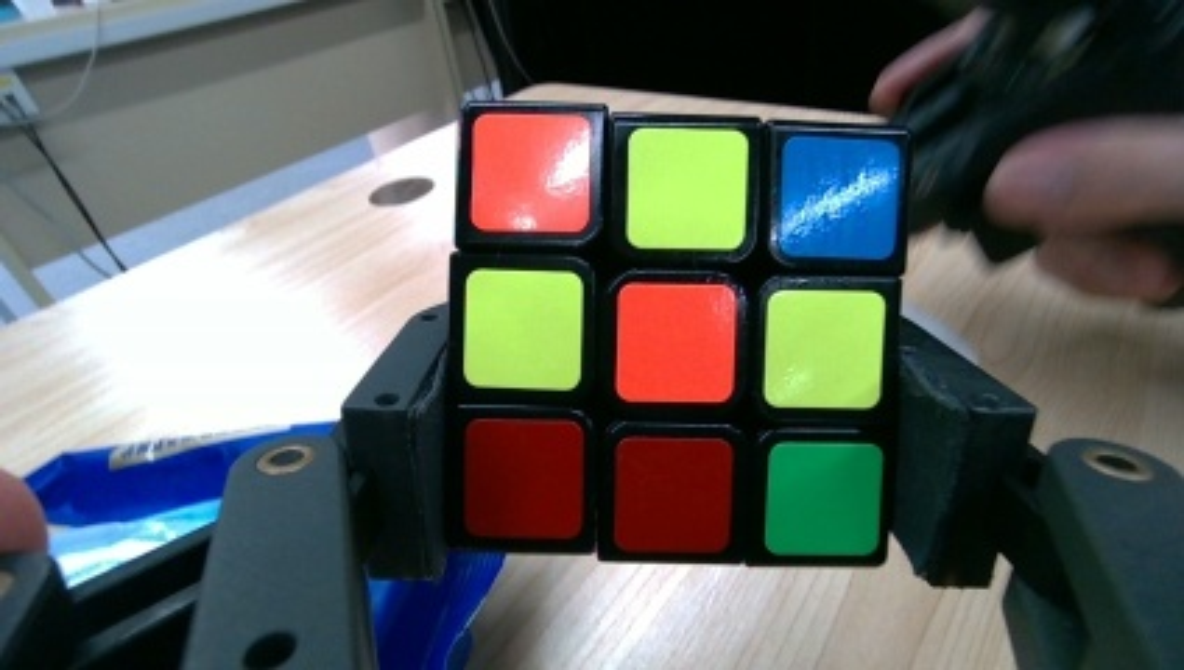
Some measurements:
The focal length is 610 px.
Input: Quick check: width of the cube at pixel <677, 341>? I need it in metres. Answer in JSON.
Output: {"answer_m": 0.06}
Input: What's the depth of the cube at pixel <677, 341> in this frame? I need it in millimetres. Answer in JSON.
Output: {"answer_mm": 79}
